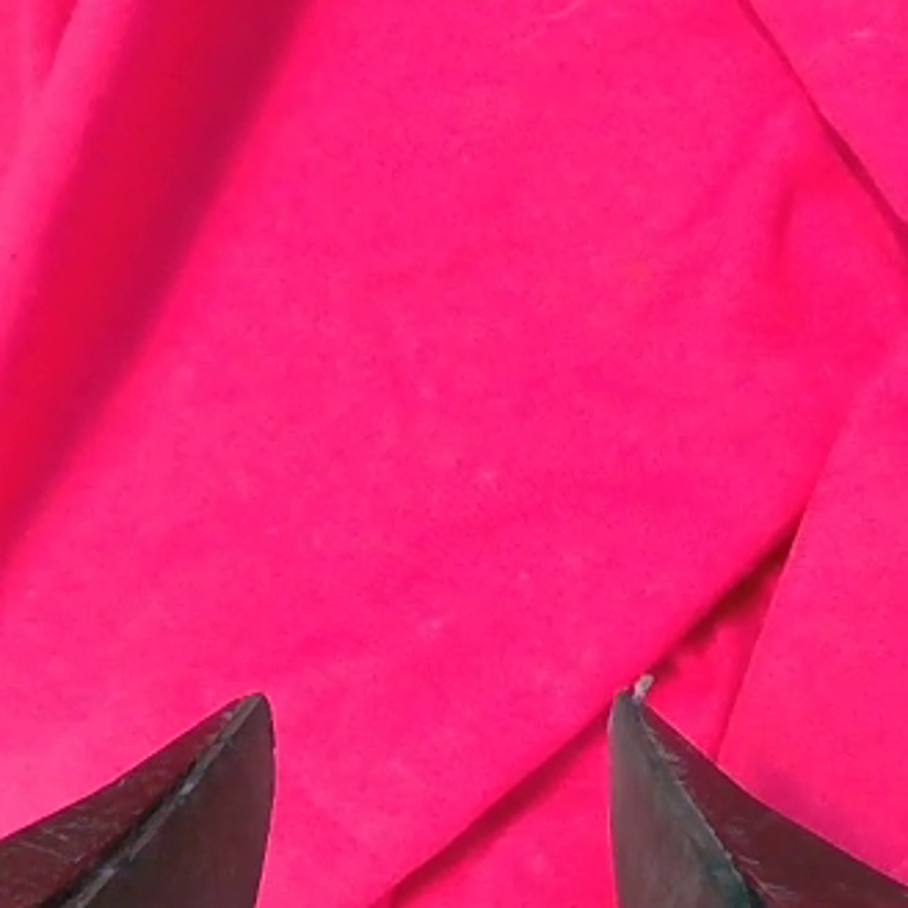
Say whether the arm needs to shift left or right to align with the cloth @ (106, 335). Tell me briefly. With respect to the fingers, the cloth @ (106, 335) is located on the left.
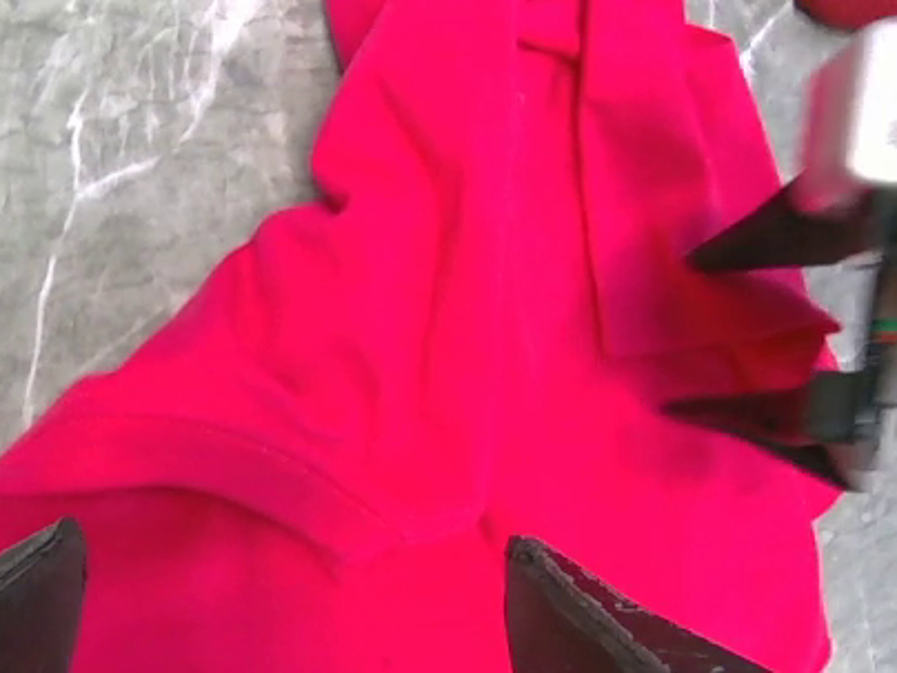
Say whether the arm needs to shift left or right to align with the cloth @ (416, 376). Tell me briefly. With respect to the fingers, the cloth @ (416, 376) is located on the right.
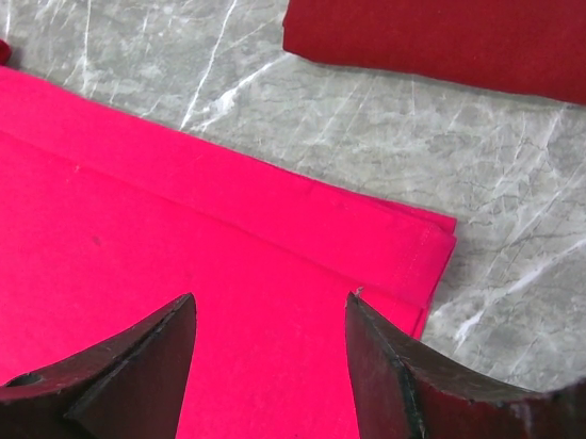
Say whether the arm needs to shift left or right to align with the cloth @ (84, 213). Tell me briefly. With respect to the fingers, the cloth @ (84, 213) is located on the left.
